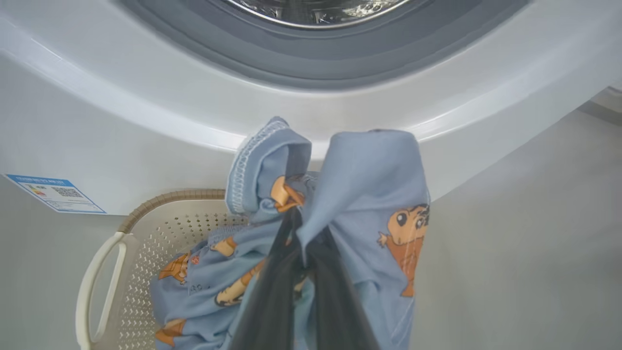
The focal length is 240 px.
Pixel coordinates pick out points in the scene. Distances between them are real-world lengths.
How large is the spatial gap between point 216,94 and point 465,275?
0.590m

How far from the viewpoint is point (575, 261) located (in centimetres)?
63.4

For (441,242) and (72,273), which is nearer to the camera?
(72,273)

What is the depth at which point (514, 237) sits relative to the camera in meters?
0.612

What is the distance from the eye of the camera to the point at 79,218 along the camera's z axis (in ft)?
1.160

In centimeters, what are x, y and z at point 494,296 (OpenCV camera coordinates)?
(39.5, 27.2, 49.9)

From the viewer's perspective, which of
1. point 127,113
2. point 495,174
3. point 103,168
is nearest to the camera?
point 127,113

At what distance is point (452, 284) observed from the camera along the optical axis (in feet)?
1.591

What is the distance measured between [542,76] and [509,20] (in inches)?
2.75

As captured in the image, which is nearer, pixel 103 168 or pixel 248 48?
pixel 248 48

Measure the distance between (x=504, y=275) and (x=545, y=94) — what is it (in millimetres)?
510

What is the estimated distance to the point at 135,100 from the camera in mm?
195

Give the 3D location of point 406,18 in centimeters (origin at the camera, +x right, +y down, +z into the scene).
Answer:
(8.6, -13.5, 20.9)

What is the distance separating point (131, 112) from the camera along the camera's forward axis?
0.647ft

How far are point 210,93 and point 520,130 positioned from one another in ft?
1.056

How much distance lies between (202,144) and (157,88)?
62mm

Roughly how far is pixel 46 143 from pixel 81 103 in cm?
7.9

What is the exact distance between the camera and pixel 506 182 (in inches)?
28.81

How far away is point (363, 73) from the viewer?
197 mm

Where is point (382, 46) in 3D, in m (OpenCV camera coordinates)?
(0.060, -0.102, 0.196)

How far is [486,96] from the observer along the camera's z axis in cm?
22.0

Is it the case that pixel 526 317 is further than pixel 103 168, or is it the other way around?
pixel 526 317

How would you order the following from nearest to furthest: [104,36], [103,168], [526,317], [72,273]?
[104,36], [103,168], [72,273], [526,317]
